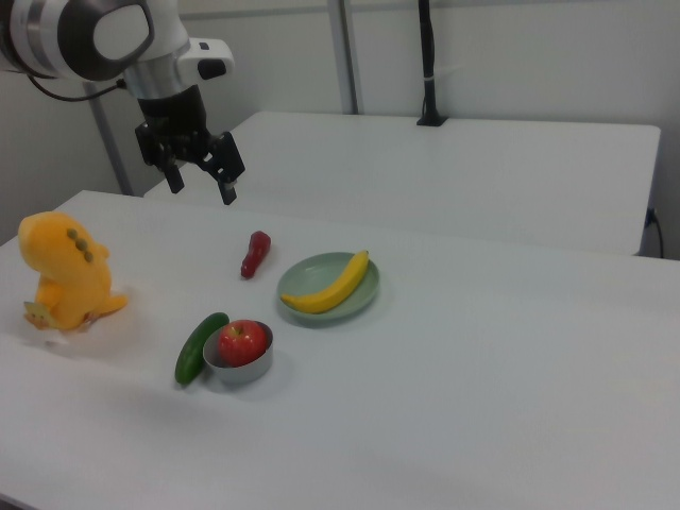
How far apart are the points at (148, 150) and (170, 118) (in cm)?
10.9
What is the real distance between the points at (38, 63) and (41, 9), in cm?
5.6
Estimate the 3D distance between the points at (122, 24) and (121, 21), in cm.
0.3
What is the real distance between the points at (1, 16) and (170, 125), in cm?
20.8
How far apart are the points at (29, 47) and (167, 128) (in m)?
0.182
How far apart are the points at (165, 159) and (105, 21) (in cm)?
24.9
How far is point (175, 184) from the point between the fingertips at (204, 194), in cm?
4.6
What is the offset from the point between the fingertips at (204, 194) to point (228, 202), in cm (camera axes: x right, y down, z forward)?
3.9, 1.3, -2.8
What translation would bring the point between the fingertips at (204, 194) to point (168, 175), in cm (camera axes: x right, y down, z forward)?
-4.8, -2.6, -0.8
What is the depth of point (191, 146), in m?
0.827
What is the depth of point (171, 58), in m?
0.737
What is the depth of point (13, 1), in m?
0.652
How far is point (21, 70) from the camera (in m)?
0.695
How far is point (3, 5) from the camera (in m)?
0.656
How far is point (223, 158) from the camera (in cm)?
81.3
